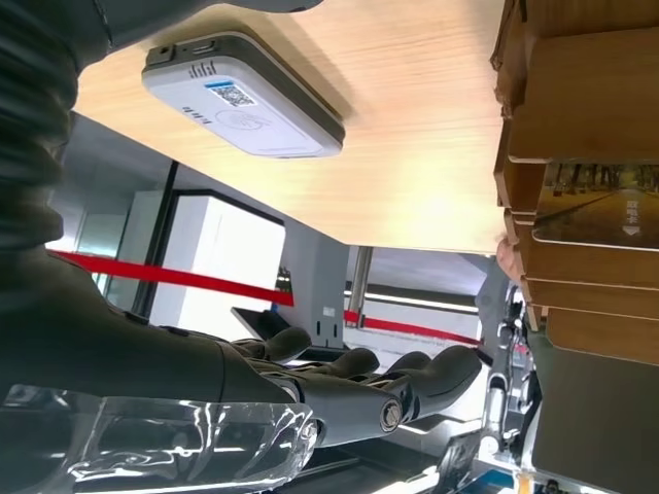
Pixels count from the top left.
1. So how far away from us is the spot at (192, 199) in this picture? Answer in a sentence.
From the viewpoint of this photo, the spot at (192, 199) is 12.5 ft away.
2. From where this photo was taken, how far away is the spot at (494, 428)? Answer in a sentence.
The distance from the camera to the spot at (494, 428) comes out to 6.7 ft.
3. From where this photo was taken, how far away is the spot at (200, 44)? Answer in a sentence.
The distance from the camera to the spot at (200, 44) comes out to 0.9 ft.
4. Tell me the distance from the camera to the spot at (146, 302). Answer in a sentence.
The z-distance from the camera to the spot at (146, 302) is 12.4 ft.
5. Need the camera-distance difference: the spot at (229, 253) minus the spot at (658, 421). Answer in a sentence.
Taking the spot at (658, 421) as the reference, the spot at (229, 253) is farther away by 11.8 ft.
